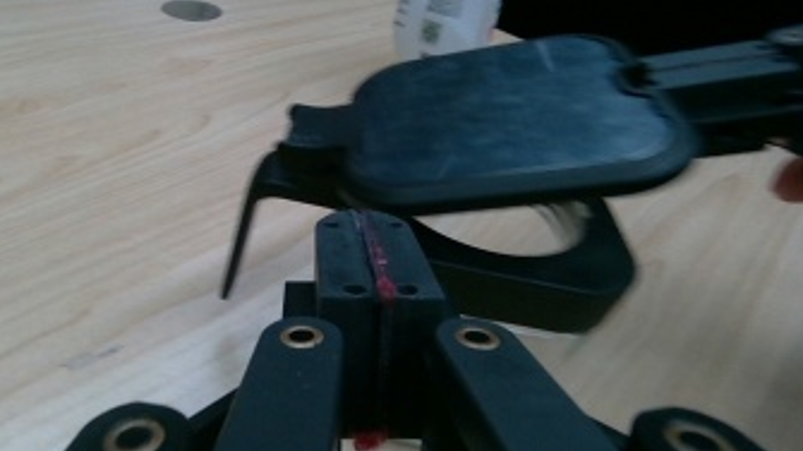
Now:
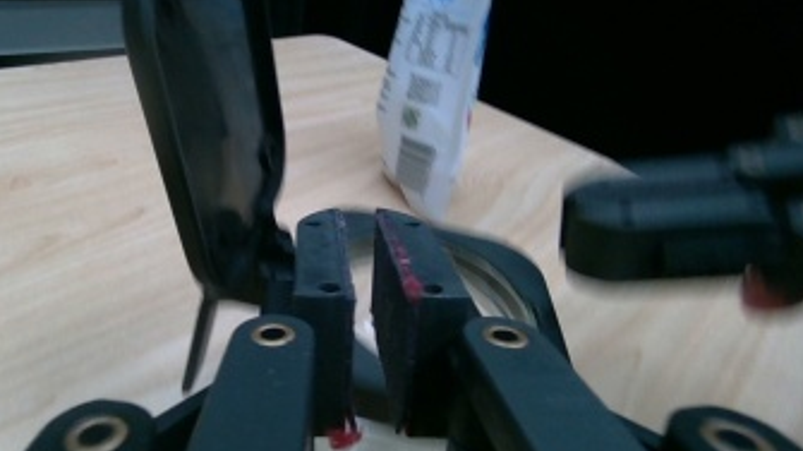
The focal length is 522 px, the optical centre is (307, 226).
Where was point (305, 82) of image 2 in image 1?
[308, 7]
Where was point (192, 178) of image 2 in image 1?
moved
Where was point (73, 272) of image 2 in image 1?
[94, 191]
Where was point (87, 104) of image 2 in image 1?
[88, 28]
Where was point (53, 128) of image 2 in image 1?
[57, 52]
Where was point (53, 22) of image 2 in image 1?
out of view
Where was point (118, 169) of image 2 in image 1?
[128, 91]
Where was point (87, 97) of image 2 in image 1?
[88, 21]
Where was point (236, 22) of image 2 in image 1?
out of view
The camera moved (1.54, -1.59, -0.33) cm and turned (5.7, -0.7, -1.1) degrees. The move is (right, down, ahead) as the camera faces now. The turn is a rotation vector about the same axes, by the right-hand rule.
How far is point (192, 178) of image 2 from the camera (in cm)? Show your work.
In image 1: it moved, so can't triangulate
Depth by eye ~ 10.0 cm
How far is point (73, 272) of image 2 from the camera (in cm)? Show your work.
In image 1: (94, 191)
Lens distortion: small
Corrected for the turn = (94, 191) rotated by (-5.7, 0.7, 1.1) degrees = (102, 239)
Disparity in y = 239 - 272 = -33 px
Pixels from centre = 239 - 226 = 13 px
Depth = (focal length * move down - pixels from centre * move ahead) / disparity = (522 * (-1.59) - 13 * (-0.33)) / (-33) = (-829.98 - (-4.29)) / (-33) = -825.69 / (-33) = 25.0 cm
